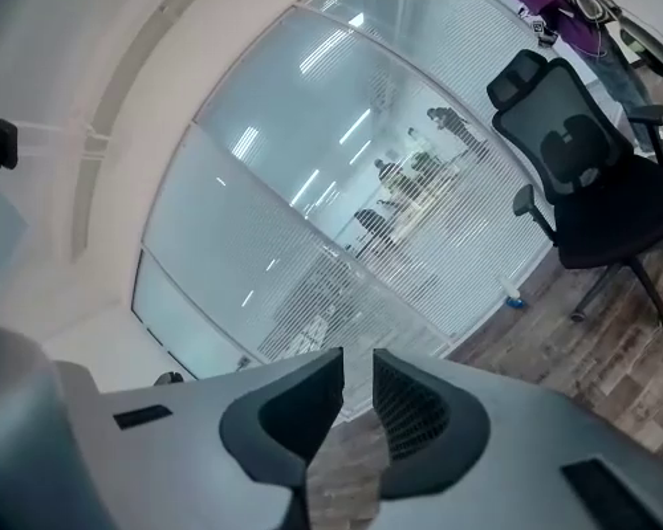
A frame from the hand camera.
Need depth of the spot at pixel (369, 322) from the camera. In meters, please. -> 1.098m
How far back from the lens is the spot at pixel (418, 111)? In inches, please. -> 30.8in
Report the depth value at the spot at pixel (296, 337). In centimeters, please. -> 121.7cm
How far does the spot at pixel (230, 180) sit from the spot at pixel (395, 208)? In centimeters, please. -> 95.5cm
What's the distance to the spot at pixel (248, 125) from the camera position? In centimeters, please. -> 95.6cm
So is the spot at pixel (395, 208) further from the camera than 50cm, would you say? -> yes
